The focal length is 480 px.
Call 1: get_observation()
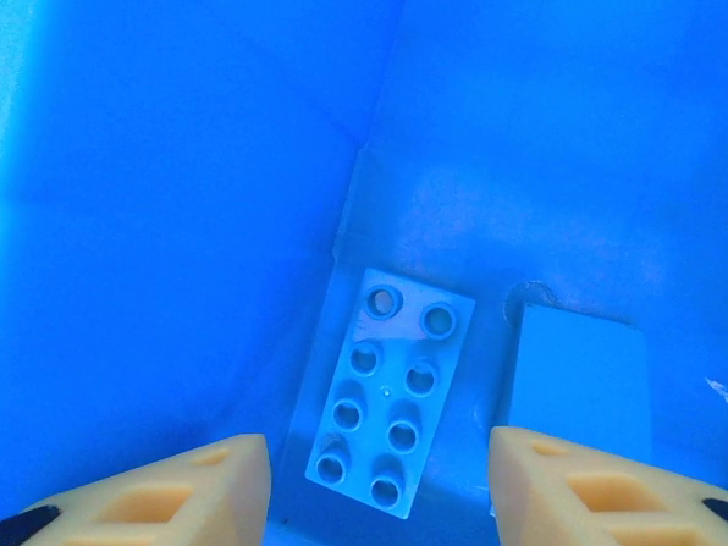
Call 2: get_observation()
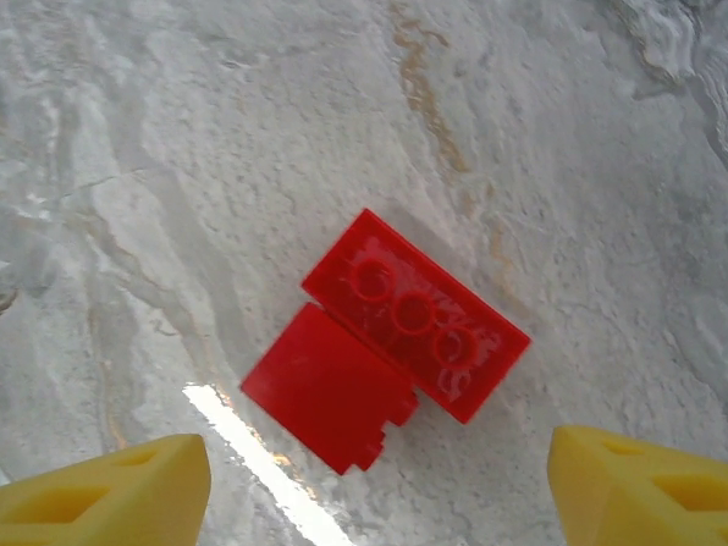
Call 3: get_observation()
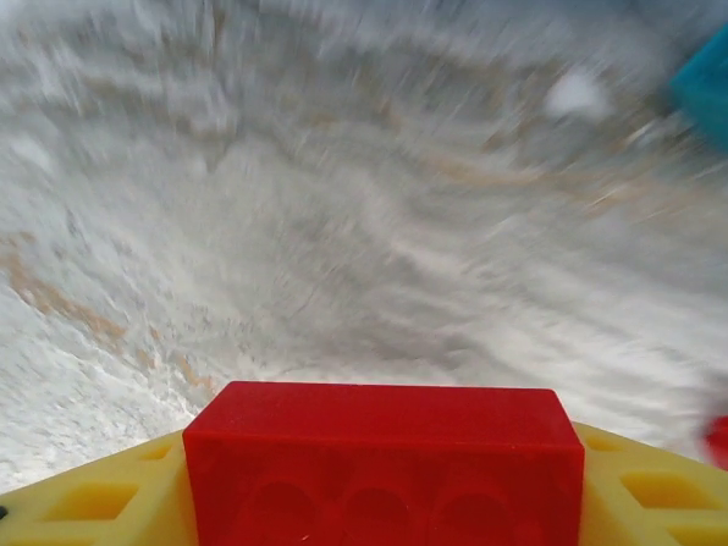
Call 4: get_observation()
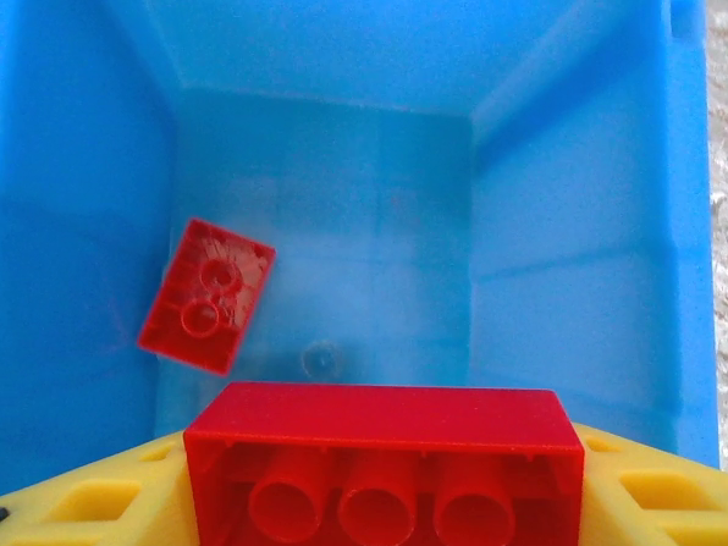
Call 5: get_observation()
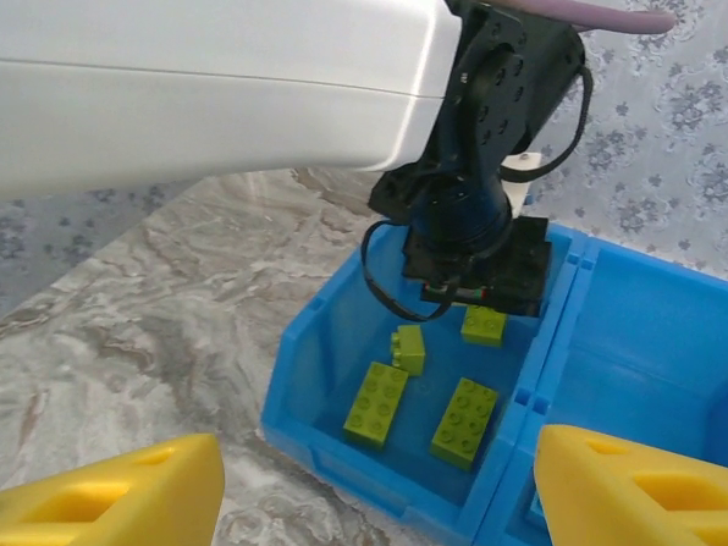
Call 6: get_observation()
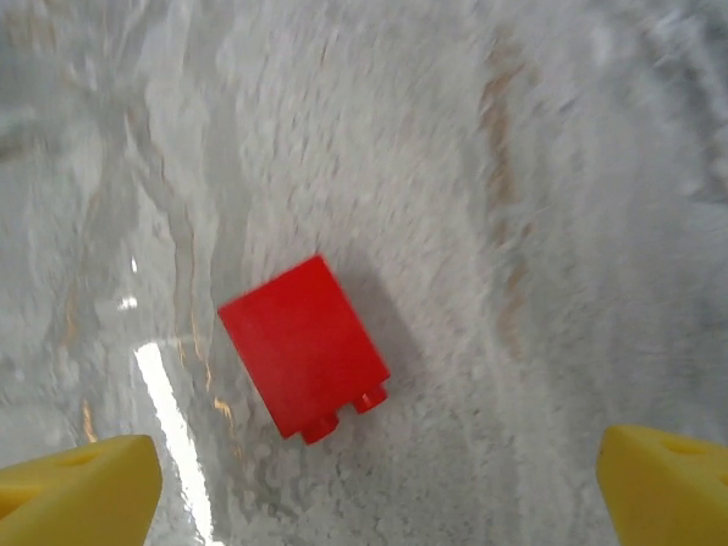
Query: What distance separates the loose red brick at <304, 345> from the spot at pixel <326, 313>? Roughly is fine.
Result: approximately 1 cm
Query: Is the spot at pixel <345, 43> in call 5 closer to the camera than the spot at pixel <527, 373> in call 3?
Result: yes
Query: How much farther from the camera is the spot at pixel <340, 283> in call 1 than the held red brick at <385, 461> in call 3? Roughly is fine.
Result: 8 cm
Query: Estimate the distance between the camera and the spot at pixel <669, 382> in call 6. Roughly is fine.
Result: approximately 15 cm
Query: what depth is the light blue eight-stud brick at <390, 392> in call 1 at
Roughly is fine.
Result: approximately 13 cm
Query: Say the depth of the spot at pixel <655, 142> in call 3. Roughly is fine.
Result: approximately 17 cm
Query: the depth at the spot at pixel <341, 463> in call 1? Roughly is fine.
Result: approximately 13 cm
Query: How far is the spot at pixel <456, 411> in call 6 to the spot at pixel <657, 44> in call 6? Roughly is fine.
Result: approximately 16 cm
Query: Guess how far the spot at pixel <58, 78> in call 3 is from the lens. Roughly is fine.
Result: approximately 18 cm
